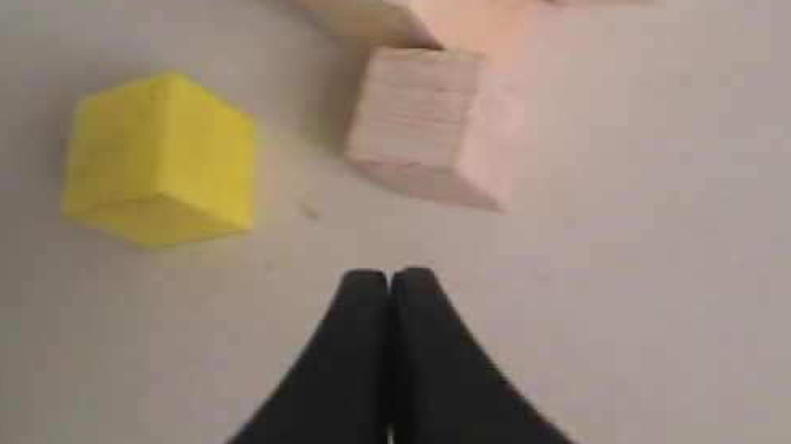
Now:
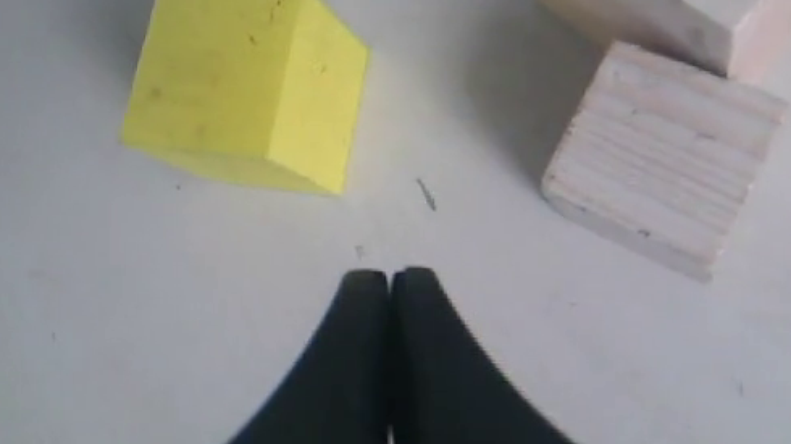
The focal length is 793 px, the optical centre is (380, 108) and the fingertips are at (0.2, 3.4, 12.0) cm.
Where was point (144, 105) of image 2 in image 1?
[75, 184]
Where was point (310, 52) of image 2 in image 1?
[187, 117]
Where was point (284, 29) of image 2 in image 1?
[160, 102]
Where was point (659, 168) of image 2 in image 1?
[414, 119]
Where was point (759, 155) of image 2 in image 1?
[472, 91]
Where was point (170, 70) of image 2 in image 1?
[89, 154]
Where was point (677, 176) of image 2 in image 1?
[425, 121]
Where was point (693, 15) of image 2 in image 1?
[392, 7]
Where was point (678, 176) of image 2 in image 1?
[426, 121]
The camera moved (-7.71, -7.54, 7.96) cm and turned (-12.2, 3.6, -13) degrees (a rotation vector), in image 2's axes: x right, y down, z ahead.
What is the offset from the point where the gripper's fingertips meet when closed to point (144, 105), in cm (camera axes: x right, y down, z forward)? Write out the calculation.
In image 1: (75, 184)
Lens distortion: small
Without the rotation = (75, 184) rotated by (12.2, -3.6, 13) degrees = (22, -64)
Shift in y = -64 - 105 = -169 px
Pixels from centre = -64 - 108 = -172 px
Depth = (focal length * move down - pixels from centre * move ahead) / shift = (793 * (-7.54) - (-172) * 7.96) / (-169) = (-5979.22 - (-1369.12)) / (-169) = -4610.1 / (-169) = 27.3 cm
Right of the camera = (x - centre x) * depth / focal length = (144 - 380) * 27.3 / 793 = -8.1 cm
Down from the camera = (y - centre y) * depth / focal length = (105 - 108) * 27.3 / 793 = -0.1 cm
Offset = (right, down, depth) - fingertips = (-8.1, -0.1, 27.3) - (0.2, 3.4, 12.0) = (-8.3, -3.5, 15.3) cm
If I closed now, would that point be between the fingertips? no
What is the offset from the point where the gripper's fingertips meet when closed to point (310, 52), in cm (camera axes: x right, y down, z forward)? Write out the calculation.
In image 1: (187, 117)
Lens distortion: small
Without the rotation = (187, 117) rotated by (12.2, -3.6, 13) degrees = (150, -106)
Shift in x = 150 - 310 = -160 px
Pixels from centre = 150 - 380 = -230 px
Depth = (focal length * move right - pixels from centre * move ahead) / shift = (793 * (-7.71) - (-230) * 7.96) / (-160) = (-6114.03 - (-1830.8)) / (-160) = -4283.23 / (-160) = 26.8 cm
Right of the camera = (x - centre x) * depth / focal length = (310 - 380) * 26.8 / 793 = -2.4 cm
Down from the camera = (y - centre y) * depth / focal length = (52 - 108) * 26.8 / 793 = -1.9 cm
Offset = (right, down, depth) - fingertips = (-2.4, -1.9, 26.8) - (0.2, 3.4, 12.0) = (-2.6, -5.3, 14.8) cm
If I closed now, would that point be between the fingertips? no
